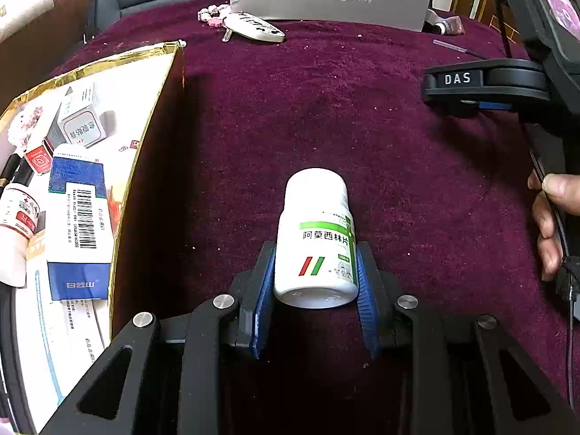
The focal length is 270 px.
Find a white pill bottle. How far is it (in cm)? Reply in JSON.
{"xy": [315, 251], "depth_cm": 9.8}
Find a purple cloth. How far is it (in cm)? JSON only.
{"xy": [441, 199], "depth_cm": 15.8}
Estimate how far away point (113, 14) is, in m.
0.918
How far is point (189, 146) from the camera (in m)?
0.172
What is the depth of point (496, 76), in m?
0.110
